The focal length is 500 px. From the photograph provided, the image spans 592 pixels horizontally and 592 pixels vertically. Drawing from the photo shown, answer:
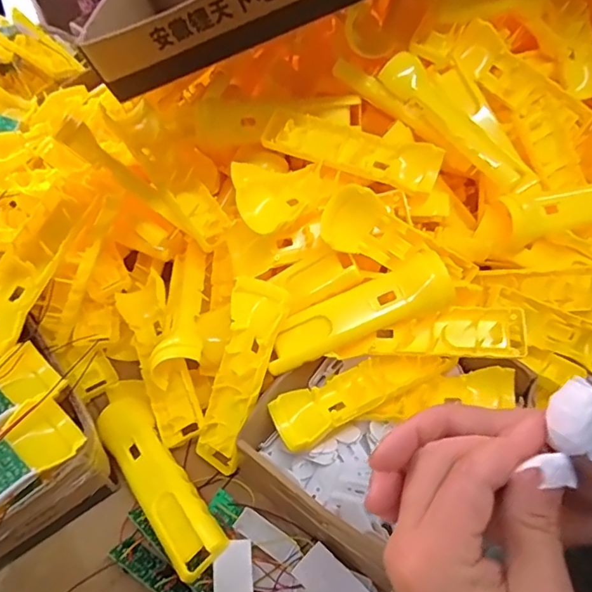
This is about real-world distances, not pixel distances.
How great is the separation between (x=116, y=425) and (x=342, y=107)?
369 mm

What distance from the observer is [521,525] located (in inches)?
6.96

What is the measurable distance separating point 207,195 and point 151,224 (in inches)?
2.37

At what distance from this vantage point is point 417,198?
1.471 feet

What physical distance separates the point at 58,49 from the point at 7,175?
31.5 cm

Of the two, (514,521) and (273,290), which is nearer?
(514,521)

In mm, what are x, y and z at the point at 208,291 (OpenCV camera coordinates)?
(-82, -3, 476)

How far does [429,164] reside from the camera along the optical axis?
45.8 cm

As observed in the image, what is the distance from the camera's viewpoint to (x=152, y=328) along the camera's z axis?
47.8 centimetres

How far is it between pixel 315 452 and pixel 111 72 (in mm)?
415

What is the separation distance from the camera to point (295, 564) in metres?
0.38

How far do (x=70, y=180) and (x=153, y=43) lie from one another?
0.15 metres

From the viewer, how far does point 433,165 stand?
0.46 m

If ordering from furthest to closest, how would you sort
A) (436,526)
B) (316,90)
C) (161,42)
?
(316,90) → (161,42) → (436,526)

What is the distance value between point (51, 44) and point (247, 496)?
0.70 metres

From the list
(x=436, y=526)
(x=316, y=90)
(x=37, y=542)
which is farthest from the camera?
(x=316, y=90)

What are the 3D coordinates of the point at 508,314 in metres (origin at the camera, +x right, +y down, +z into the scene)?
(0.178, 0.016, 0.411)

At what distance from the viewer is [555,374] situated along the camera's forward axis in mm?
460

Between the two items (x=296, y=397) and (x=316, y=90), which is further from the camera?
(x=316, y=90)

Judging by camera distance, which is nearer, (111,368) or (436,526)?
(436,526)

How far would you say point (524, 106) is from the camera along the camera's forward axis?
0.53 m

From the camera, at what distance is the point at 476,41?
515 mm

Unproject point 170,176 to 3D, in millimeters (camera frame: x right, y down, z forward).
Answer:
(-111, -105, 455)
